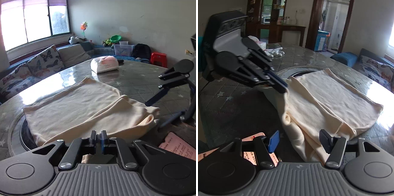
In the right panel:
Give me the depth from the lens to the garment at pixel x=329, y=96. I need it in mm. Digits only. 323
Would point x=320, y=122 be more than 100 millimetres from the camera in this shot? Yes
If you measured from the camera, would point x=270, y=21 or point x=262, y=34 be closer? point x=270, y=21
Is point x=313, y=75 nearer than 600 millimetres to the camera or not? Yes
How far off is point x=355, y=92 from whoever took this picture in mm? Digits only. 362
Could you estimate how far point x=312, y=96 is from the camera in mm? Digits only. 284
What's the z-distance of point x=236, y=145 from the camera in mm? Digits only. 71
